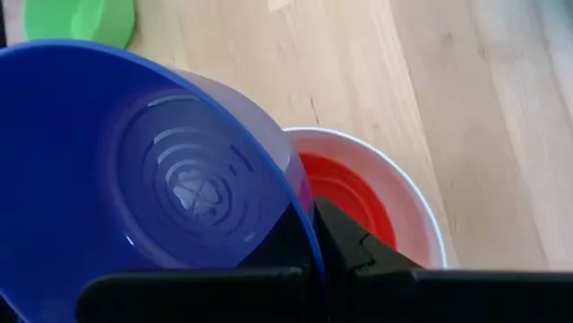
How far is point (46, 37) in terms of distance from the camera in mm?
312

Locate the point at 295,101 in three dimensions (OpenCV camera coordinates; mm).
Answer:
(9, -48, 237)

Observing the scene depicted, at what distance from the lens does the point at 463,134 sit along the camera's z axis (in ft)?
0.636

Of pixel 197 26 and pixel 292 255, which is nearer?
pixel 292 255

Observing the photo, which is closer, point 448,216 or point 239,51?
point 448,216

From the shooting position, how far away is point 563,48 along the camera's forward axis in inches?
6.91

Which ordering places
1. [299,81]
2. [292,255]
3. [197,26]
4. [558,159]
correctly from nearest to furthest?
[292,255] < [558,159] < [299,81] < [197,26]

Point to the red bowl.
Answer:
(345,194)

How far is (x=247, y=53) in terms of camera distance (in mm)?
255

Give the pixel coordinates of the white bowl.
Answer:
(421, 211)

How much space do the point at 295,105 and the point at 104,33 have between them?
0.195 meters

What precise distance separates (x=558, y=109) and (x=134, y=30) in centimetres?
36.5

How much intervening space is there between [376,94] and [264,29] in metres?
0.112

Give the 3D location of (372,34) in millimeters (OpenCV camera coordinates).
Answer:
(66, -95, 217)

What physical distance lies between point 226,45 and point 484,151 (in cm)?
22.2

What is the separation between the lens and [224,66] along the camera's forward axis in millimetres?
263

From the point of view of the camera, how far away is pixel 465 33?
0.195 meters

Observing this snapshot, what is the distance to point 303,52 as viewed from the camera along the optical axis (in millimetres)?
236

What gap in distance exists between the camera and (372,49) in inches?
8.53
